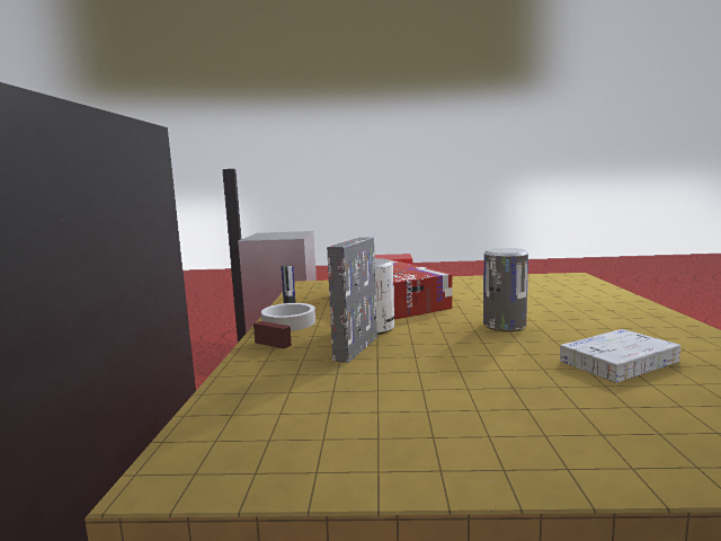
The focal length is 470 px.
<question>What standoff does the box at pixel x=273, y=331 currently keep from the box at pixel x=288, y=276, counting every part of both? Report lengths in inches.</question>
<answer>6.7</answer>
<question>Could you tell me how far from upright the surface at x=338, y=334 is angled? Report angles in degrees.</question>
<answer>0</answer>
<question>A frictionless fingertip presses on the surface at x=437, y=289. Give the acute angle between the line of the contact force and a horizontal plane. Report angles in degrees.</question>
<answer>0</answer>
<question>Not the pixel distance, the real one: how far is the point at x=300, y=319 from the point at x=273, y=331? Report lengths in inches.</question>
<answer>3.4</answer>
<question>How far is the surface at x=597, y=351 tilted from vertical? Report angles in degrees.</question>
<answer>89</answer>
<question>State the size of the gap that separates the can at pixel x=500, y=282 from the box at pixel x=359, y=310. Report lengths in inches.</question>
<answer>6.8</answer>
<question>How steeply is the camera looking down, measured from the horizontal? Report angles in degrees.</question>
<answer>10</answer>
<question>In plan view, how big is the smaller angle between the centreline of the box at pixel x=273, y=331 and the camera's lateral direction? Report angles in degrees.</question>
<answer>33</answer>
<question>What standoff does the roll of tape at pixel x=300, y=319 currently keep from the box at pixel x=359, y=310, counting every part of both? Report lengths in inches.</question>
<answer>4.2</answer>
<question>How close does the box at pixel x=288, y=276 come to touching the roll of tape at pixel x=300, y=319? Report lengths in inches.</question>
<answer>1.5</answer>
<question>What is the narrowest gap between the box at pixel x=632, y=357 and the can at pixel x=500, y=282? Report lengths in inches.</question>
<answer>4.5</answer>
